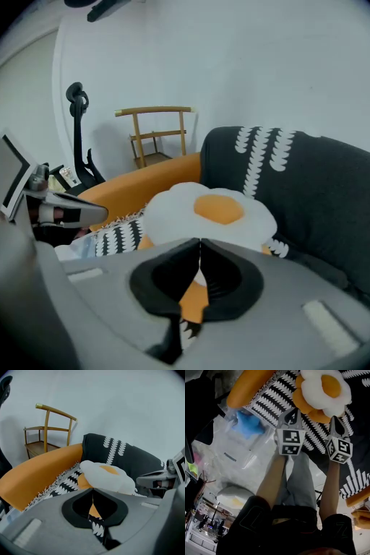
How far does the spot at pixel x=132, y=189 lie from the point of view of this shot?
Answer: about 391 millimetres
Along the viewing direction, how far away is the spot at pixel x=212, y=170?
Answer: about 447 millimetres
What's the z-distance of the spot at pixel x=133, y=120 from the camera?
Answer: about 424 millimetres
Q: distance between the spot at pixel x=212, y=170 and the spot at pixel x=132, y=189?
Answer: about 326 millimetres
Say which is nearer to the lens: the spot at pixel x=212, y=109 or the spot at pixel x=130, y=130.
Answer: the spot at pixel x=212, y=109
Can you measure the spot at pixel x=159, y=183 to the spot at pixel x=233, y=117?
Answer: about 390 millimetres
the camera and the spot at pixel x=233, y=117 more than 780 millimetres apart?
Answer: nope
